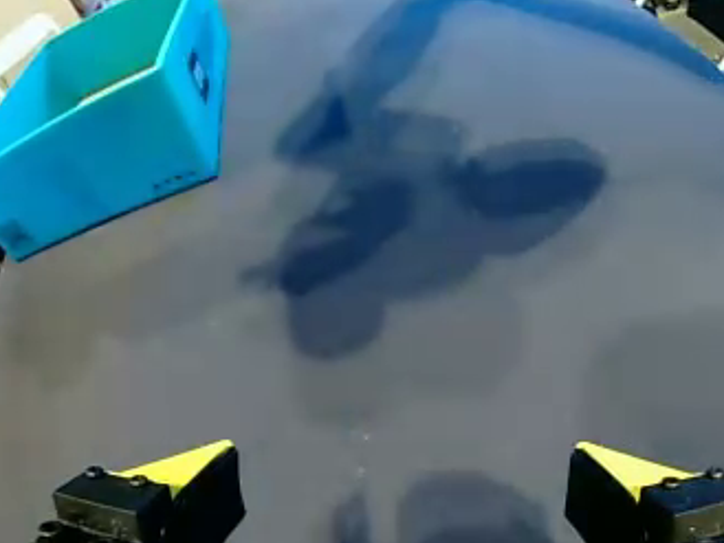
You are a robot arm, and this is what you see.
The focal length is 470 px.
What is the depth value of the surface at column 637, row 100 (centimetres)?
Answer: 42.0
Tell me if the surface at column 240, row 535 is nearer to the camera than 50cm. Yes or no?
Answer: yes
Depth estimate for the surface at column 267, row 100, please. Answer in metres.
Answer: 0.530
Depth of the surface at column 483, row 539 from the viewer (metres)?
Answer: 0.233
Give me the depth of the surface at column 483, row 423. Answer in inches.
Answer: 10.8
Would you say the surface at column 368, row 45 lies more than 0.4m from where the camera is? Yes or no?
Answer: yes
